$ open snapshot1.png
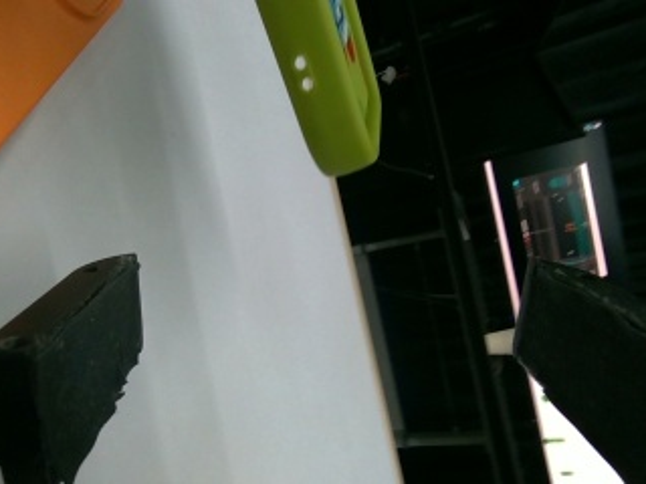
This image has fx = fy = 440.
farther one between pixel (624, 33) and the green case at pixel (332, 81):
pixel (624, 33)
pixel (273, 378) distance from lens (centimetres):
25.5
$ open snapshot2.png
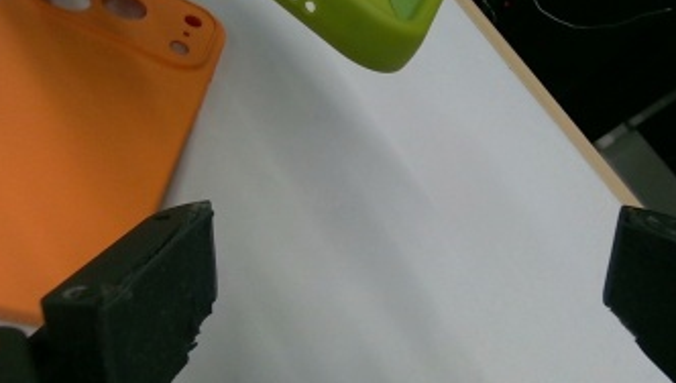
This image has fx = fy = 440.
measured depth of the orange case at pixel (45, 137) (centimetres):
14.7
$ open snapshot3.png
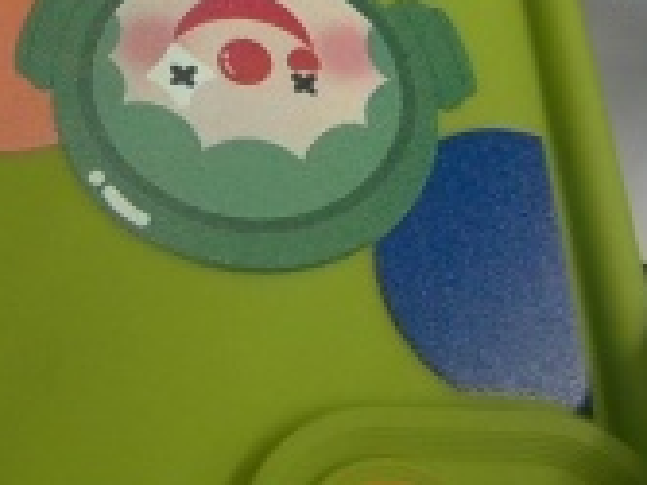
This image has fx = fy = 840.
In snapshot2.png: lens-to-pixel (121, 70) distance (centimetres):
17.3
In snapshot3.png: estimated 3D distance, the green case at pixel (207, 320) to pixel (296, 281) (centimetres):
0.9
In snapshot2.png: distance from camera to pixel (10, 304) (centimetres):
11.9
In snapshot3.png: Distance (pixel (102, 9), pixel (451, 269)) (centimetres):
4.2
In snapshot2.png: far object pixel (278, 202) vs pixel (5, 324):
pixel (278, 202)
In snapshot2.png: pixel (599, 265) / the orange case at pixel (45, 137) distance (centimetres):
31.1
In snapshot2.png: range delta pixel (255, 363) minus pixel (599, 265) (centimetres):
-13.4
